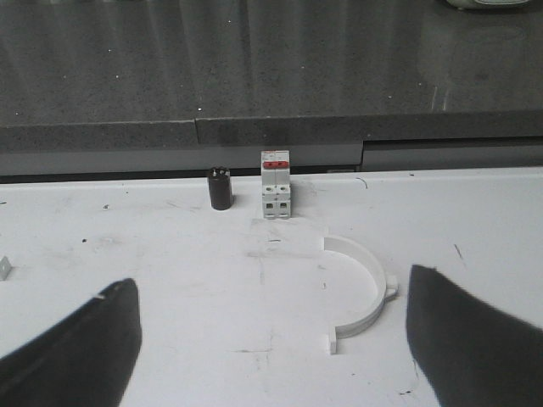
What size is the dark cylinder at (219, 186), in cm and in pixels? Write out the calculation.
Physical size ~ 5.7 cm
Endpoints: (217, 167), (223, 209)
Size in the image = sqrt((223 - 217)**2 + (209 - 167)**2) = 42 px
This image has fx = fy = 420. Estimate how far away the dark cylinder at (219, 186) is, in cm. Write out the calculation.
Depth = focal length * physical size / size in the image = 420 * 5.7 / 42 = 57.0 cm
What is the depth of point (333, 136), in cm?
54.9
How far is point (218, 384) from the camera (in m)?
0.364
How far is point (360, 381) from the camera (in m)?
0.362
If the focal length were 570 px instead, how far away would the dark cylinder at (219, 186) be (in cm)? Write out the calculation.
Depth = focal length * physical size / size in the image = 570 * 5.7 / 42 = 77.4 cm
